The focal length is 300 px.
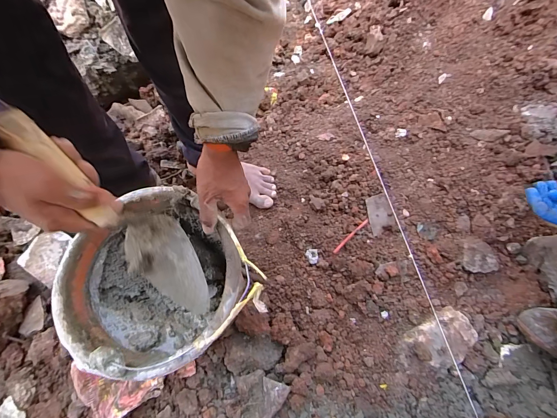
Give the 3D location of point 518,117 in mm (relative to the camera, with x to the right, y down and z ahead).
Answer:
(594, -227, 737)

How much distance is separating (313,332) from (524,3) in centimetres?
102.3

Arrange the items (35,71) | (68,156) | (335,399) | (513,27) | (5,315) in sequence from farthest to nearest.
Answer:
(513,27) > (5,315) > (335,399) > (35,71) > (68,156)

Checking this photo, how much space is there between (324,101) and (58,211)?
757mm

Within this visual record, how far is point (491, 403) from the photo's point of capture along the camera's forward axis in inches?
20.16

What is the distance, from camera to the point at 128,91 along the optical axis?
78.7 centimetres

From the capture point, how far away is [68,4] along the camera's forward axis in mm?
690

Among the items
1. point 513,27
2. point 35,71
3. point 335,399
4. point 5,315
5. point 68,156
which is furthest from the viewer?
point 513,27

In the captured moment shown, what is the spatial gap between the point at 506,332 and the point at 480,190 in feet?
0.993

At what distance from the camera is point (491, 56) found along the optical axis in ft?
2.633

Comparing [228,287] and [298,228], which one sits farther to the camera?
[298,228]

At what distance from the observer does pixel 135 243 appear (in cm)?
39.3

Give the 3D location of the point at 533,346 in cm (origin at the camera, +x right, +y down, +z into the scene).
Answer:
(48.3, 26.1, 56.4)

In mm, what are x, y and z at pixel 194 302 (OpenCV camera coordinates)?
(-115, 127, 407)

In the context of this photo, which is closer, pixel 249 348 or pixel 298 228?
pixel 249 348

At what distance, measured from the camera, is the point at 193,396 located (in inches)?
19.73

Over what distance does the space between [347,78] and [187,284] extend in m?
0.787

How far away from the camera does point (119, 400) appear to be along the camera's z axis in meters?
0.494

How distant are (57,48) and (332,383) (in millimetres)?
665

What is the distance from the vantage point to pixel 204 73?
1.046 feet

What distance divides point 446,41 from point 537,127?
350 mm

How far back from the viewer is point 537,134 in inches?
28.20
